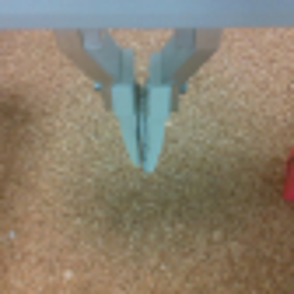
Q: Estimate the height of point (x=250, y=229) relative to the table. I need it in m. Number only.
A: 0.00
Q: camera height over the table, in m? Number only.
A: 0.25
